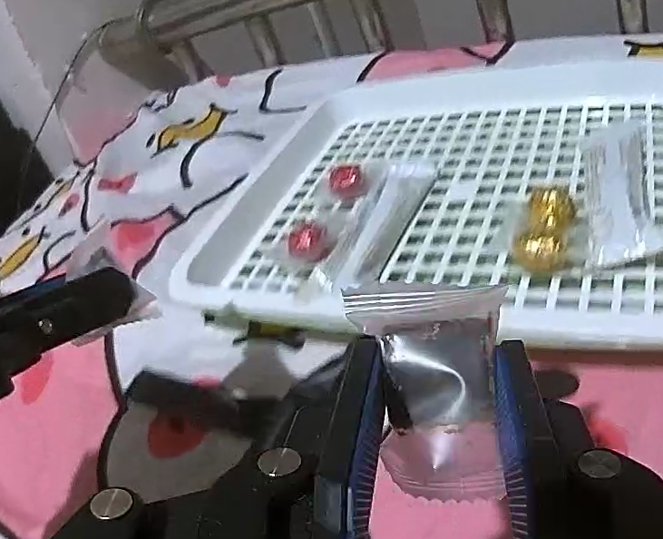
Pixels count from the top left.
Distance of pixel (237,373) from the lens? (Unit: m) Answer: 0.313 m.
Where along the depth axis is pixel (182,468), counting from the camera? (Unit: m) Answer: Pixel (182,468) sits about 0.276 m away.
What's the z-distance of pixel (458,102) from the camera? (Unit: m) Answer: That's 0.418 m.
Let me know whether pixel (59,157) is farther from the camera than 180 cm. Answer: no
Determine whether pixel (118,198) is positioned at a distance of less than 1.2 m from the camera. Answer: yes
